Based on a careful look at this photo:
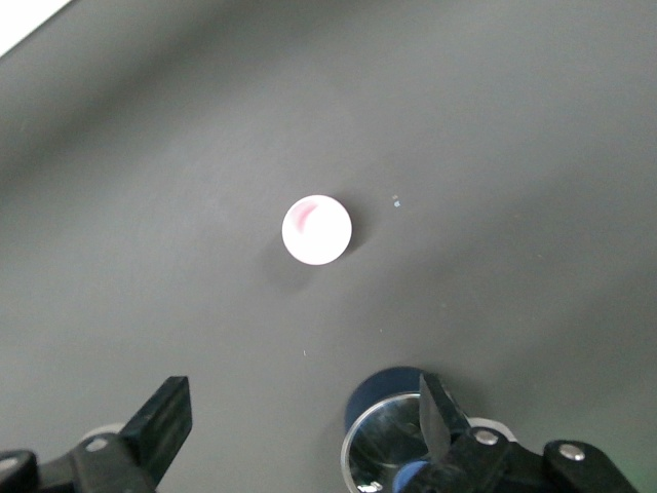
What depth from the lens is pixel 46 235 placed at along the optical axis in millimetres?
517

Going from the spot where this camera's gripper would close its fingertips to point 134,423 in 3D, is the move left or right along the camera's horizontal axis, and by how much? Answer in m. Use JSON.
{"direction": "left", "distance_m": 0.048}

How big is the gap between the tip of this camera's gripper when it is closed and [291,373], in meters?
0.406

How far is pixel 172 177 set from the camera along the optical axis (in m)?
0.511

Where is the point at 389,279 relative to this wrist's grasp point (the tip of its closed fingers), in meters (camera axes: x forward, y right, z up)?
(0.375, 0.088, 0.023)

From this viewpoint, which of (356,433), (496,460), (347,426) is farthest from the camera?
(347,426)

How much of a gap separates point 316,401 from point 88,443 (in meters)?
0.485

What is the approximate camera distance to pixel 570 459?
0.095 m

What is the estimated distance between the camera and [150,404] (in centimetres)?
12.8

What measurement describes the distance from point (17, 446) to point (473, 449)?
69.6 centimetres

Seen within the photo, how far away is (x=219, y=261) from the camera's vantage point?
528 millimetres

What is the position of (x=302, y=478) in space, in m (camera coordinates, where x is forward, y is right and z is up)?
(0.575, -0.043, -0.331)

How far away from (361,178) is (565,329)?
35.6 cm

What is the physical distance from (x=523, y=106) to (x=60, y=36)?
58.6 cm

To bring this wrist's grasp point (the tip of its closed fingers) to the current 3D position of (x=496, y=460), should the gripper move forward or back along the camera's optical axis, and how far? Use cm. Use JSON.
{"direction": "back", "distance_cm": 6.7}

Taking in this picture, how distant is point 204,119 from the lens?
50.2cm

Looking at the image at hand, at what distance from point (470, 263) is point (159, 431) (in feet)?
1.582

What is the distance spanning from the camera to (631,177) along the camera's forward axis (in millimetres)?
528

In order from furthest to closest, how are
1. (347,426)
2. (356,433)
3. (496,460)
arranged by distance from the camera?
(347,426) → (356,433) → (496,460)

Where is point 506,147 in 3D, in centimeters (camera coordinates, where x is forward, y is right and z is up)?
(51.8, 22.9, 13.5)

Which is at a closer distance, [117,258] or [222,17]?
[222,17]

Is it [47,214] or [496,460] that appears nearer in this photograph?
[496,460]

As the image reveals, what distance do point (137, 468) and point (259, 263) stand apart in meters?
0.446

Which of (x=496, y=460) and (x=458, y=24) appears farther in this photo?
(x=458, y=24)

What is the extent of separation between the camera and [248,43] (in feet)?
1.610

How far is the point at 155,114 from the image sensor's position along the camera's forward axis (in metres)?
0.499

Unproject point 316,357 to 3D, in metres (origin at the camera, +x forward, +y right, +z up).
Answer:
(0.551, -0.021, -0.148)
